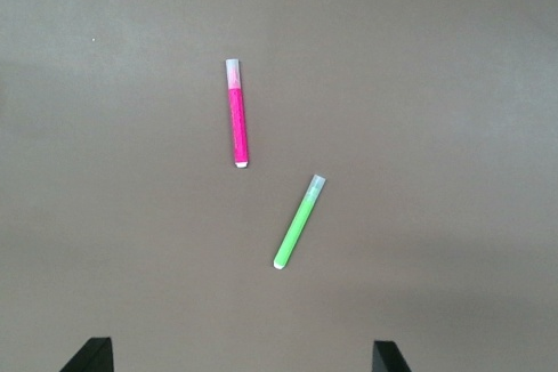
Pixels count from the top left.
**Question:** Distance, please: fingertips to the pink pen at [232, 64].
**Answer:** Around 432 mm to the pink pen at [232, 64].

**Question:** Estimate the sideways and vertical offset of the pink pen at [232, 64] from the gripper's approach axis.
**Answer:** The gripper should go 40 mm left and 169 mm up.

